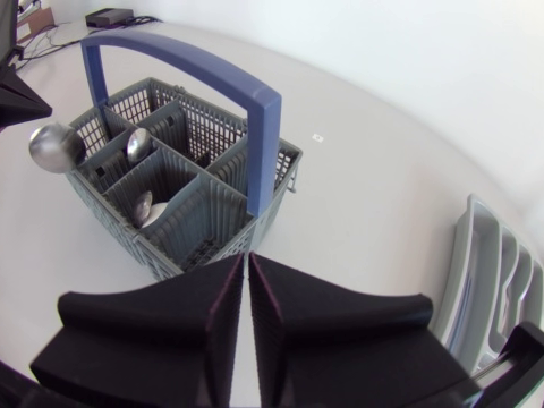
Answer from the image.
* **farther target (the surface at (205, 159), the surface at (380, 25)):** the surface at (380, 25)
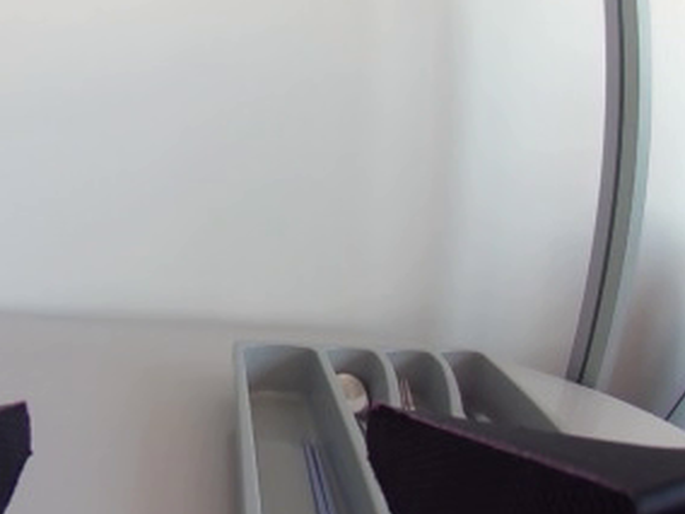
* **farther target (the surface at (71, 51), the surface at (495, 34)):** the surface at (495, 34)
